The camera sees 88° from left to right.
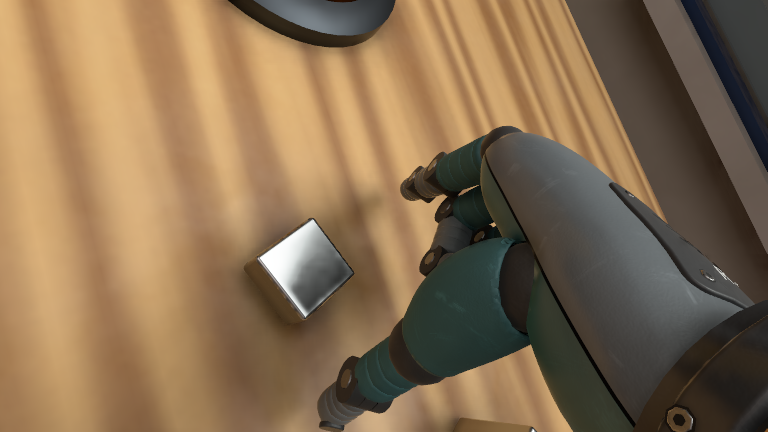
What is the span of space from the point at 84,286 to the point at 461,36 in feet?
1.051

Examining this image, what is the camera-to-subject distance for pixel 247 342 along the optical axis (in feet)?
0.581

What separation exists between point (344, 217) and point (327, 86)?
0.277ft

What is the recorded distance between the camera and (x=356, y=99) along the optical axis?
0.844ft

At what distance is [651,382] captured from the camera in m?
0.064

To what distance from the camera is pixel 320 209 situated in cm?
21.8

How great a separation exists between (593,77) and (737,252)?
4.464 feet

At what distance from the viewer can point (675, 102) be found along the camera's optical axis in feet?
4.711

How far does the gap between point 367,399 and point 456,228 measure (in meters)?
0.078

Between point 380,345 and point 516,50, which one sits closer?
point 380,345

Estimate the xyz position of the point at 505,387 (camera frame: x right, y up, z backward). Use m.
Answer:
(0.076, -0.107, -0.250)

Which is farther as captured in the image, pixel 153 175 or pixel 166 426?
pixel 153 175

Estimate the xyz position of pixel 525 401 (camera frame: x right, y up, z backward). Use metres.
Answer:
(0.090, -0.118, -0.256)

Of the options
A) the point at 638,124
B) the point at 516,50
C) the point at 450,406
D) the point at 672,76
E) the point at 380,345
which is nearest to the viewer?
the point at 380,345

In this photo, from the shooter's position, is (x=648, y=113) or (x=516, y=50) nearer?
(x=516, y=50)

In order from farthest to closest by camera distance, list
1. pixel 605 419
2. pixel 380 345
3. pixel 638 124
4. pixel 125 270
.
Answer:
pixel 638 124 > pixel 125 270 > pixel 380 345 > pixel 605 419

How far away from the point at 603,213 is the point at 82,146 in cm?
19.1

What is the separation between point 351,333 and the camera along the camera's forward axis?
205mm

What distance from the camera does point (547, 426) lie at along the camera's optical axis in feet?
0.851

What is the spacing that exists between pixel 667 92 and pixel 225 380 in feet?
5.760

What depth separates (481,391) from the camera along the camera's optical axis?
0.239 metres

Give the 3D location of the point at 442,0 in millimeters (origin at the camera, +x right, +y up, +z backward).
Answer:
(50, 186, -347)

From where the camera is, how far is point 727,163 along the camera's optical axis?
1.218 meters
